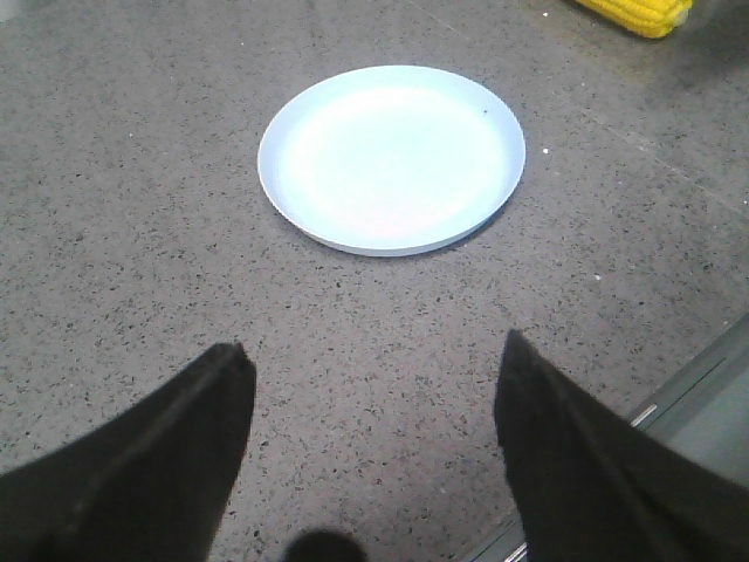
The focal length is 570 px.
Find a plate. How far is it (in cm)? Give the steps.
Position in the image: (391, 158)
Opposite edges: (258, 161), (524, 161)
Span in pixels = 524 - 258 = 266 px
Real span ≈ 18.3 cm
Depth = focal length · real span / span in pixels = 570 · 18.3 / 266 = 39.2 cm
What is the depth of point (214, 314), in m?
0.347
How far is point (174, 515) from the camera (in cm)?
8.6
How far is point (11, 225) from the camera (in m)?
0.404
